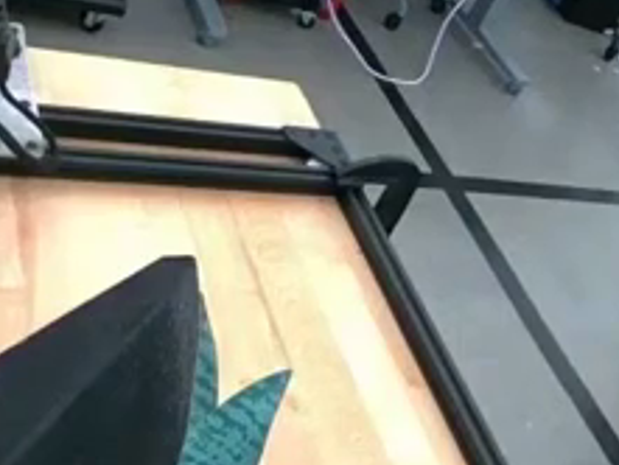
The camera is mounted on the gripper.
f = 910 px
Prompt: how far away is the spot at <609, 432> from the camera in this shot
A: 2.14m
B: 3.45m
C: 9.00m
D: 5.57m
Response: A

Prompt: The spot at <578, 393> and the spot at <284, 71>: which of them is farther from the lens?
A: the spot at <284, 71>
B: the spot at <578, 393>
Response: A

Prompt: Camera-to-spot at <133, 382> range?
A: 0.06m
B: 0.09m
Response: B

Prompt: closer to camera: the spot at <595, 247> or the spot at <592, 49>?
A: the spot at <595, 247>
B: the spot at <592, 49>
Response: A

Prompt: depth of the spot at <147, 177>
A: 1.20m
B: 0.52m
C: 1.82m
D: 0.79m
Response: D

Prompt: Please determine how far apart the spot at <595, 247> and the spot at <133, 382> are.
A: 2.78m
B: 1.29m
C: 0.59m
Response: A

